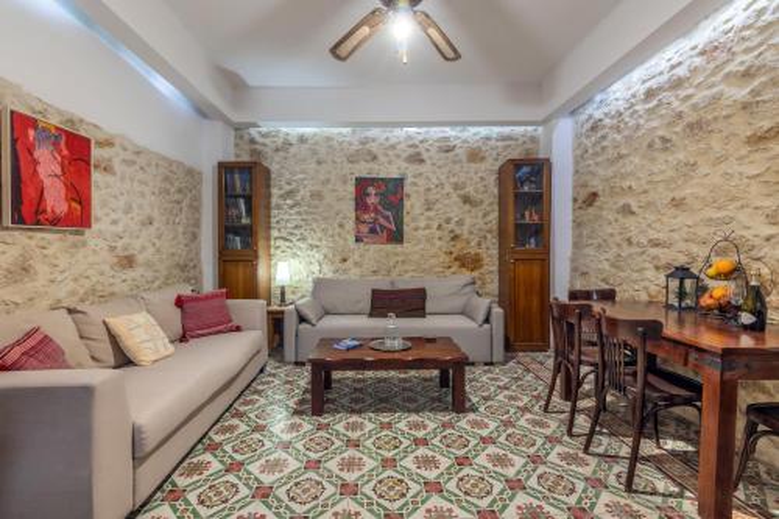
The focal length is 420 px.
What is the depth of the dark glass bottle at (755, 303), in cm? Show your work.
Endpoints: (756, 277), (751, 329)
Actual size ~ 26.9 cm
Size in the image = sqrt((756 - 751)**2 + (329 - 277)**2) = 52 px
Depth = focal length * actual size / size in the image = 420 * 26.9 / 52 = 217.3 cm
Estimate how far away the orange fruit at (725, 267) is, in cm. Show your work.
Endpoints: (712, 266), (738, 266)
Actual size ~ 14.9 cm
Size in the image = 738 - 712 = 26 px
Depth = focal length * actual size / size in the image = 420 * 14.9 / 26 = 240.7 cm
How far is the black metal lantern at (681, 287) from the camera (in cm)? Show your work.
Endpoints: (682, 265), (682, 310)
Actual size ~ 29.9 cm
Size in the image = 310 - 265 = 45 px
Depth = focal length * actual size / size in the image = 420 * 29.9 / 45 = 279.1 cm
